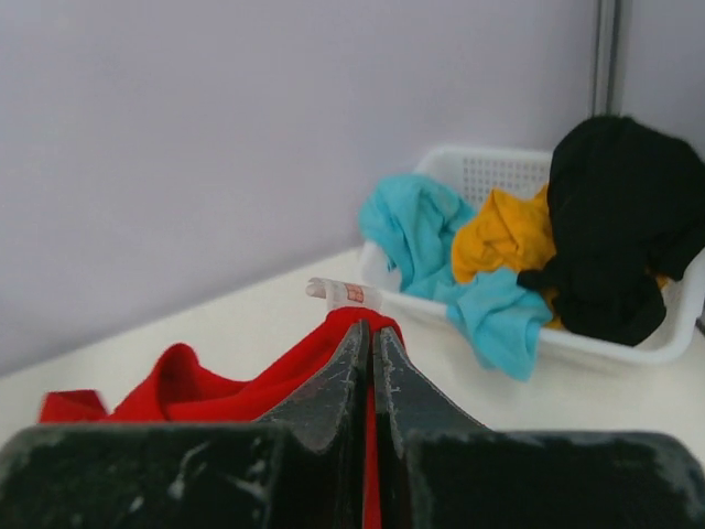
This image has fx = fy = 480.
how far away is the orange-yellow t-shirt from the camera in this shot
Use centimeters. Digits only.
=> 52.0
How far would I have to move to get from the spot at pixel column 85, row 60 to the spot at pixel column 69, row 387 in a straight line? Use centimeters. Digits only.
=> 48.4
